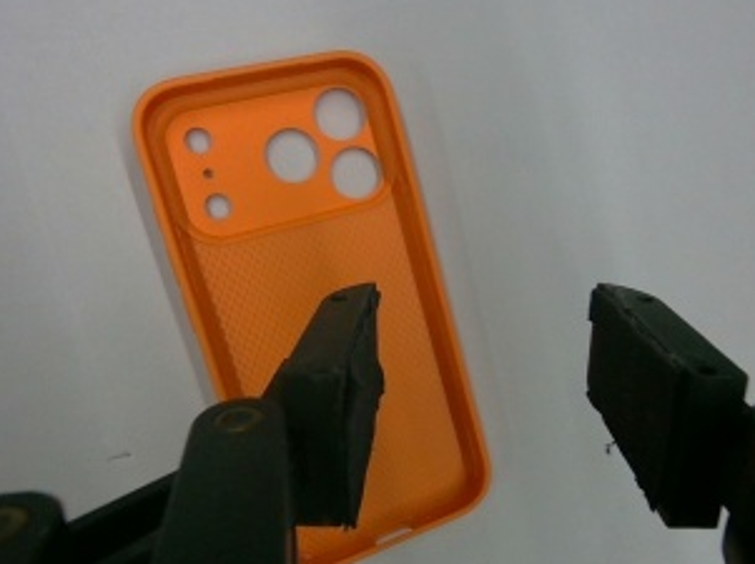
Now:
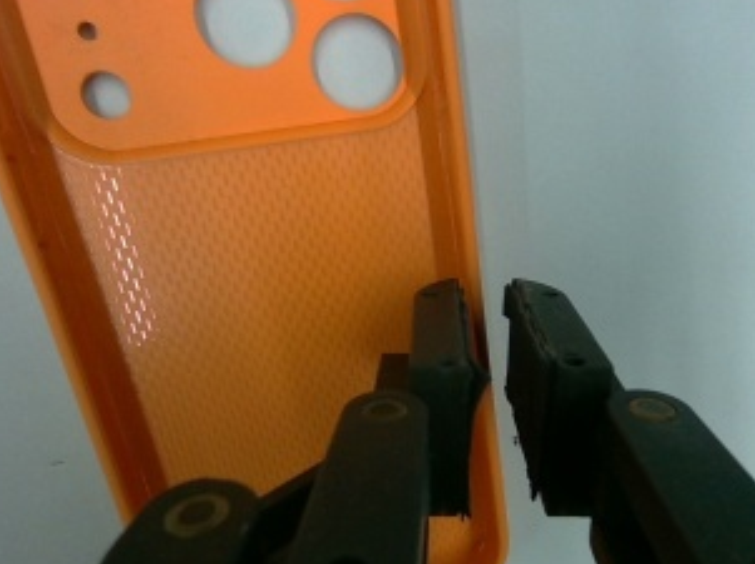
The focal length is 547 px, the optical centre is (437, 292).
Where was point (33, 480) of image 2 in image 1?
[176, 453]
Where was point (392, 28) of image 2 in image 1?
[373, 152]
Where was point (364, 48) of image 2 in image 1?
[358, 165]
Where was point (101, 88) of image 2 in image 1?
[213, 204]
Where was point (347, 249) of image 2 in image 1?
[361, 281]
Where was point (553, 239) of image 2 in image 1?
[484, 262]
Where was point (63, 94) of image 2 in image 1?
[196, 209]
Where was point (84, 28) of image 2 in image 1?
[206, 172]
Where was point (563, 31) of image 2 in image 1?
[469, 142]
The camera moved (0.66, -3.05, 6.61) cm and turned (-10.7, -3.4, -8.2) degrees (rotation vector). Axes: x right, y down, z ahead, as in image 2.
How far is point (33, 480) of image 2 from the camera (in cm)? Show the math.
Same point in image 1: (176, 453)
Lens distortion: small
Corrected for the turn = (176, 453) rotated by (10.7, 3.4, 8.2) degrees = (210, 310)
Shift in x = 210 − 33 = 177 px
Pixels from centre = 210 − 437 = -227 px
Depth = (focal length × move right − pixels from centre × move ahead) ÷ shift = (547 × 0.66 − (-227) × 6.61) ÷ 177 = (361.02 − (-1500.47)) ÷ 177 = 1861.49 ÷ 177 = 10.5 cm
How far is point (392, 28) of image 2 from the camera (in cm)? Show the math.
Same point in image 1: (373, 152)
Lens distortion: small
Corrected for the turn = (373, 152) rotated by (10.7, 3.4, 8.2) degrees = (432, 31)
Shift in x = 432 − 392 = 40 px
Pixels from centre = 432 − 437 = -5 px
Depth = (focal length × move right − pixels from centre × move ahead) ÷ shift = (547 × 0.66 − (-5) × 6.61) ÷ 40 = (361.02 − (-33.05)) ÷ 40 = 394.07 ÷ 40 = 9.9 cm
